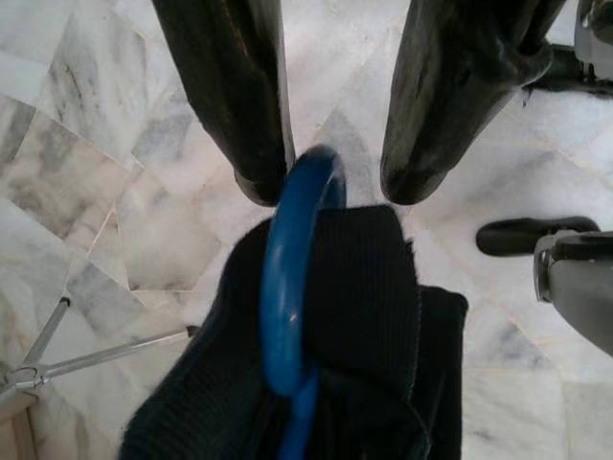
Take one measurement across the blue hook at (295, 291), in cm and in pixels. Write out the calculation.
True size ≈ 5.0 cm
Opposite edges: (280, 395), (317, 146)
Apparent size = √((317 − 280)² + (395 − 146)²) = 252 px
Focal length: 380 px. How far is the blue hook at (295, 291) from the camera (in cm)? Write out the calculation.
Distance from the camera = focal length × true size / apparent size = 380 × 5.0 / 252 = 7.5 cm
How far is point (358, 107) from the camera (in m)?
0.67
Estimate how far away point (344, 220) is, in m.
0.08
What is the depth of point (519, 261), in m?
0.64
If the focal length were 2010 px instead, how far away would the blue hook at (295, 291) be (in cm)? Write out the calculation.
Distance from the camera = focal length × true size / apparent size = 2010 × 5.0 / 252 = 39.9 cm
